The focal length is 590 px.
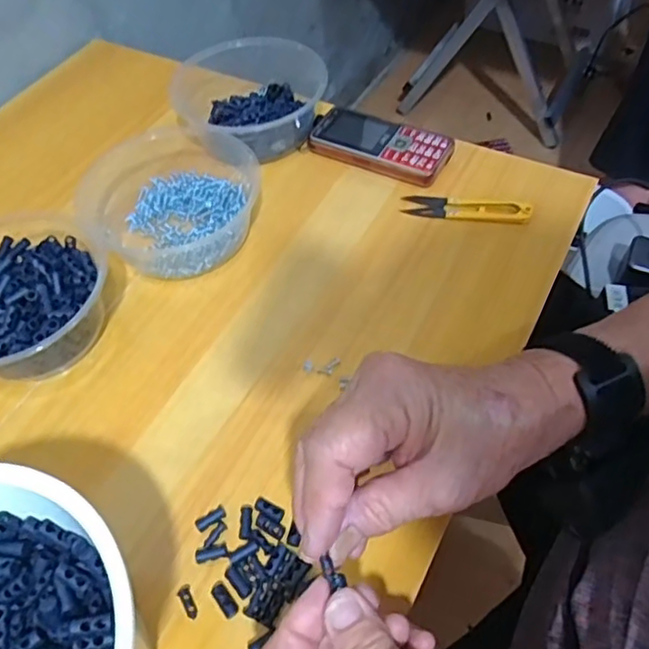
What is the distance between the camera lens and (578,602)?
0.347 metres

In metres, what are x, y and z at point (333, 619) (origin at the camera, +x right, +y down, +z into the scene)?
(0.004, 0.131, 0.264)

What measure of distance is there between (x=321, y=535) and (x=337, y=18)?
50.10 inches

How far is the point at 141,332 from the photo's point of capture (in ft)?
1.488

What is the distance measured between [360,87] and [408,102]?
5.14 inches

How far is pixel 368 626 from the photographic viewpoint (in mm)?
260

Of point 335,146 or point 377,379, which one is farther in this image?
point 335,146

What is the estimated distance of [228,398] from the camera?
417 millimetres

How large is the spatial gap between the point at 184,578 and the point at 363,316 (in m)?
0.214

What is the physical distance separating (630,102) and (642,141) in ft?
0.292

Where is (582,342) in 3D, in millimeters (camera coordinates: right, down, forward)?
(132, 9, 304)

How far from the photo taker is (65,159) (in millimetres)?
606

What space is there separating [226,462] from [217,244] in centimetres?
17.8

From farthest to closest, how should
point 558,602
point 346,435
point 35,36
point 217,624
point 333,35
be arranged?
point 333,35 > point 35,36 > point 558,602 > point 217,624 > point 346,435

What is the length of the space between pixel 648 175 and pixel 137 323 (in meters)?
0.977

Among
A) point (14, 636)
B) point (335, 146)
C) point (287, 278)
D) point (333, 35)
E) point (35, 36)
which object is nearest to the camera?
point (14, 636)

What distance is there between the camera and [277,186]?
1.794ft

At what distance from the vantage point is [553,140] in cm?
130.2

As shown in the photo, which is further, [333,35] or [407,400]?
[333,35]

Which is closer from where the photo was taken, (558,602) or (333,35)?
(558,602)

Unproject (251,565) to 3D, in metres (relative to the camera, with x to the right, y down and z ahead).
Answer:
(-0.043, 0.141, 0.346)

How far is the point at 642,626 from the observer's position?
297 mm

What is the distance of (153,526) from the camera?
0.368 meters
